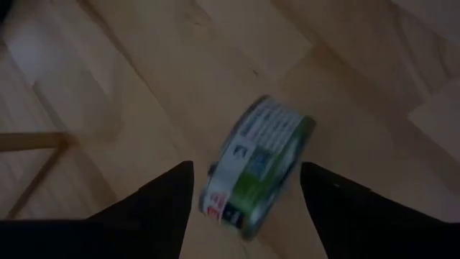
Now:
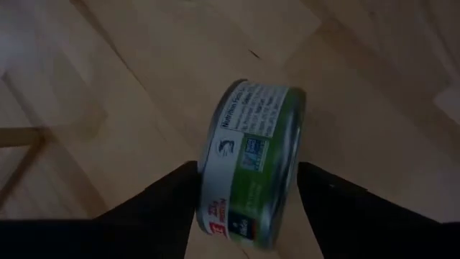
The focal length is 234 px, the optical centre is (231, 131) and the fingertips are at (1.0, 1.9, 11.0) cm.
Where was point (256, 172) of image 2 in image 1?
[258, 178]
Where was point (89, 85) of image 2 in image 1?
[109, 97]
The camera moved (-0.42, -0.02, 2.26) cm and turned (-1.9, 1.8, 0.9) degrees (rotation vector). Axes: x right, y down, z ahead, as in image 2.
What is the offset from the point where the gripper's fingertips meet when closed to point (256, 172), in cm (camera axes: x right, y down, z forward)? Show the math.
In image 1: (258, 178)
Lens distortion: small
With the camera's turn undone = (258, 178) rotated by (1.9, -1.8, -0.9) degrees = (251, 169)
Disparity in x = 251 − 256 = -5 px, too small to triangulate
Depth ≈ 8.4 cm
Right of the camera = (x − centre x) × depth ÷ focal length = (256 − 231) × 8.4 ÷ 234 = 0.9 cm
Down from the camera = (y − centre y) × depth ÷ focal length = (172 − 131) × 8.4 ÷ 234 = 1.5 cm
Offset = (right, down, depth) − fingertips = (0.9, 1.5, 8.4) − (1.0, 1.9, 11.0) = (-0.1, -0.4, -2.6) cm
Is that point where the fingertips would close? maybe
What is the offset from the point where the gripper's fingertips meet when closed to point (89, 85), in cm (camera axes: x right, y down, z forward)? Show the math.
In image 1: (109, 97)
Lens distortion: small
With the camera's turn undone = (109, 97) rotated by (1.9, -1.8, -0.9) degrees = (98, 90)
Disparity in x = 98 − 89 = 9 px, too small to triangulate
Depth ≈ 22.3 cm
Right of the camera ≈ -13.7 cm
Down from the camera ≈ -4.4 cm
Offset = (right, down, depth) − fingertips = (-13.7, -4.4, 22.3) − (1.0, 1.9, 11.0) = (-14.7, -6.3, 11.3) cm
Is that point where the fingertips would close? no
